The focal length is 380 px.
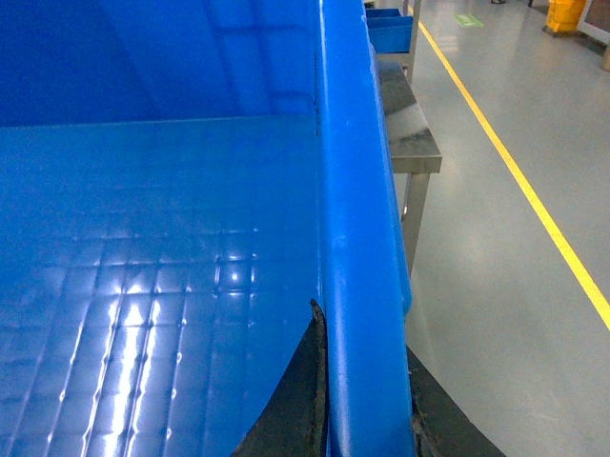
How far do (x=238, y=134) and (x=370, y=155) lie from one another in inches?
8.90

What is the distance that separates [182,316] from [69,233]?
11.2 cm

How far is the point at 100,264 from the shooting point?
262mm

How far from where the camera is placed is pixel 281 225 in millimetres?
269

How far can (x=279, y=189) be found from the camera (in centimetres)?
28.1

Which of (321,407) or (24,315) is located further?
(24,315)

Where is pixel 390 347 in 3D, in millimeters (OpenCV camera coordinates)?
(15, 21, 74)

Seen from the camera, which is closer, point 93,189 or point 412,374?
point 412,374

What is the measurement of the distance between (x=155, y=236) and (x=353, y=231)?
0.720ft

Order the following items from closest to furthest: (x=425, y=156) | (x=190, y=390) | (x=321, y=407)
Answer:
(x=321, y=407) → (x=190, y=390) → (x=425, y=156)

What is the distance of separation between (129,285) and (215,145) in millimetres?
122

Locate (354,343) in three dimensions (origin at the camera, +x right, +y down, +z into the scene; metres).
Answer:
(0.008, 0.021, 0.075)

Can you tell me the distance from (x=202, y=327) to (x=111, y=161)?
160mm

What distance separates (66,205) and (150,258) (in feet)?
0.281

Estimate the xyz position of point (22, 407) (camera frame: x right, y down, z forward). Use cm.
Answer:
(-16.7, 9.8, 22.1)

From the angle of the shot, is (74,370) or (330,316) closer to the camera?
(330,316)

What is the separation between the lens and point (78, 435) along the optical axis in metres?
0.212

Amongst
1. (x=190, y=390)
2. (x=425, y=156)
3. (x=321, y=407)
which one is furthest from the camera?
(x=425, y=156)

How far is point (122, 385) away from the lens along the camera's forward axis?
0.224 meters

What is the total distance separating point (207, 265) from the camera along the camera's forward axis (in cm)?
25.8

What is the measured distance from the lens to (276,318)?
0.239 metres

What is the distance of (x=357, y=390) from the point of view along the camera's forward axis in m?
0.070

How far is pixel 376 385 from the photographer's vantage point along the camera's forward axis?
7.1 centimetres
